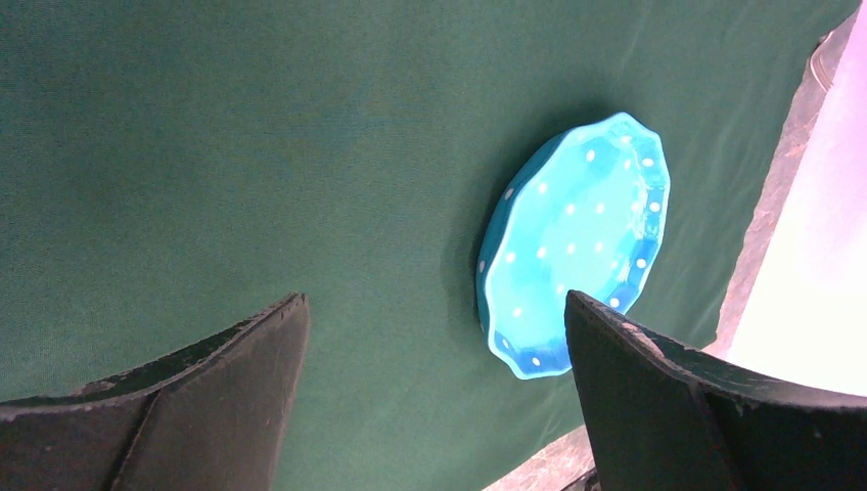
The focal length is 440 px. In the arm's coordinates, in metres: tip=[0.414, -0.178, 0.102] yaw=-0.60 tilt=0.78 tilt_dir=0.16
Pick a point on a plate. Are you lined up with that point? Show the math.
Plate: at (573, 235)
Spot straight below the gripper: (333, 232)
Error right in the image ≈ 0.177 m
Error up in the image ≈ -0.040 m
Image right, in the arm's axes = (cos(yaw), sin(yaw)) = (cos(-0.60), sin(-0.60)) = (0.825, -0.565)
Image up, in the arm's axes = (-sin(yaw), cos(yaw)) = (0.565, 0.825)
Move = error right · image right + error up · image up = 0.177 · (0.825, -0.565) + (-0.040) · (0.565, 0.825) = (0.123, -0.133) m
Target = tip + move = (0.414, -0.178) + (0.123, -0.133) = (0.537, -0.311) m
Length of the move = √(0.123² + (-0.133)²) = 0.181 m
Lined up (within 0.02 m)? 0.181 ≥ 0.02, so no
